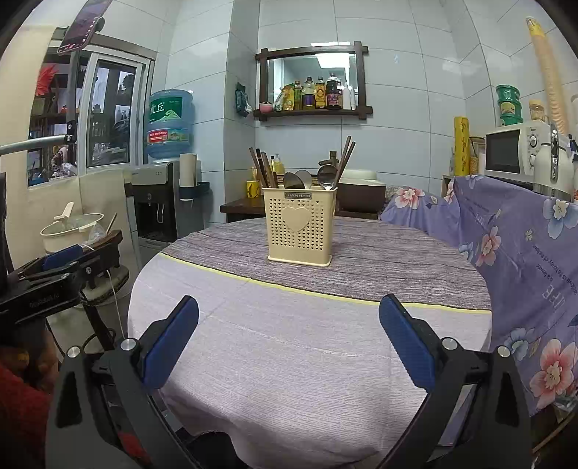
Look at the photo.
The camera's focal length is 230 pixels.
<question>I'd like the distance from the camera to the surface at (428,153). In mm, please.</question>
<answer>Somewhere near 1183 millimeters.</answer>
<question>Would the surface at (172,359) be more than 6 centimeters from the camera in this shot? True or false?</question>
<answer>true</answer>
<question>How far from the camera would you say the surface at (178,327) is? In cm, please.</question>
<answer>Close to 8.5 centimeters.</answer>
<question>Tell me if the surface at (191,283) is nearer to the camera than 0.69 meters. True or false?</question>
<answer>true</answer>
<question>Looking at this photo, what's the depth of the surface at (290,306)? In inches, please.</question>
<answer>Somewhere near 12.8 inches.</answer>
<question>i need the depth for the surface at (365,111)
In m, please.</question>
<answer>Maybe 1.179 meters.</answer>
